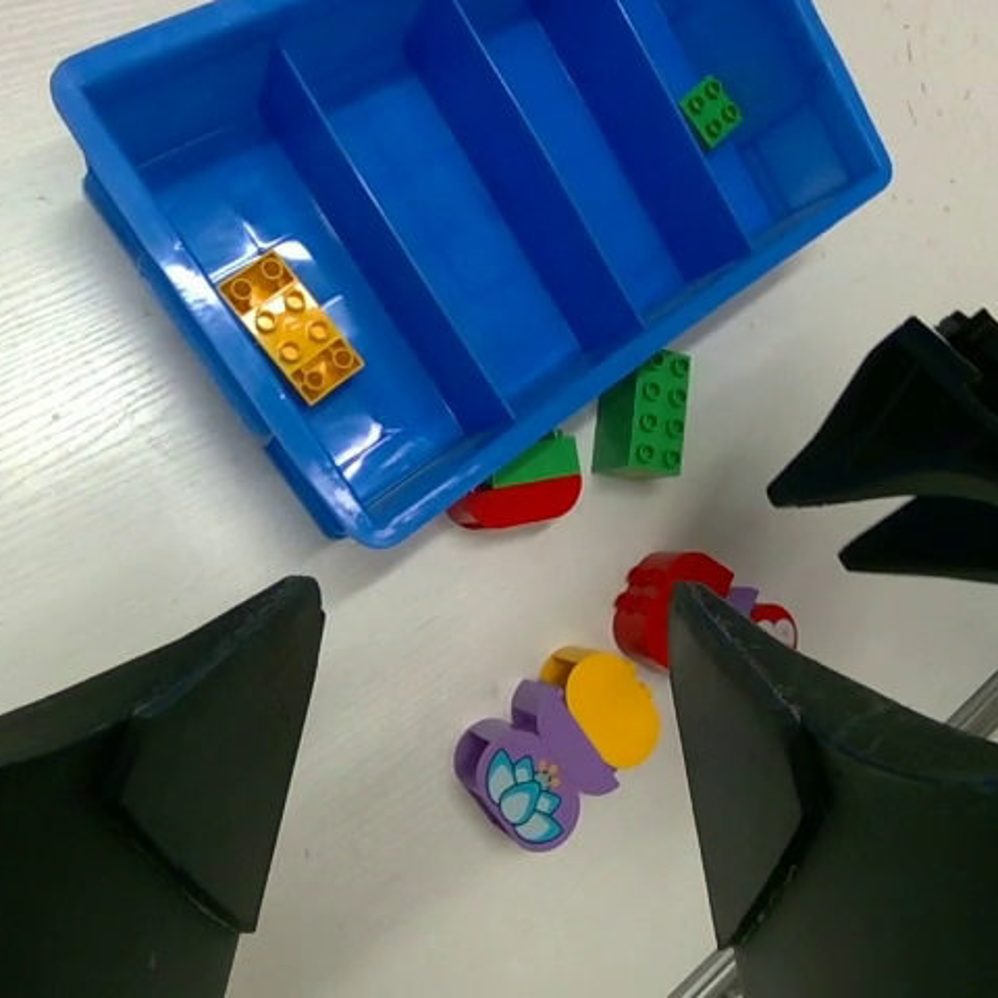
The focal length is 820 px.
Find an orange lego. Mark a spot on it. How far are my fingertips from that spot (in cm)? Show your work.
Where the fingertips would meet: pixel (489, 598), depth ≈ 14.9 cm
Orange lego: pixel (292, 323), depth ≈ 35.7 cm
Ahead = object depth − fingertip depth = 35.7 − 14.9 = 20.8 cm
Right of the fingertips ≈ -9.4 cm
Down from the fingertips ≈ -9.7 cm
Distance = √(ahead² + right² + down²) = √(20.8² + (-9.4)² + (-9.7)²) = 24.8 cm
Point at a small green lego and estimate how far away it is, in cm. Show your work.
Location: (710, 109)
Edge pixels: (692, 85), (727, 137)
Size in the image = √((727 − 692)² + (137 − 85)²) = 63 px
Actual size ≈ 3.5 cm
Depth = focal length × actual size / size in the image = 820 × 3.5 / 63 = 45.6 cm
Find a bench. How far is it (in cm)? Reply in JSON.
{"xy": [36, 583], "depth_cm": 33.3}
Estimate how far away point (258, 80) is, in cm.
33.9
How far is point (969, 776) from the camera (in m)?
0.06
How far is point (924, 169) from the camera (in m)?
0.56
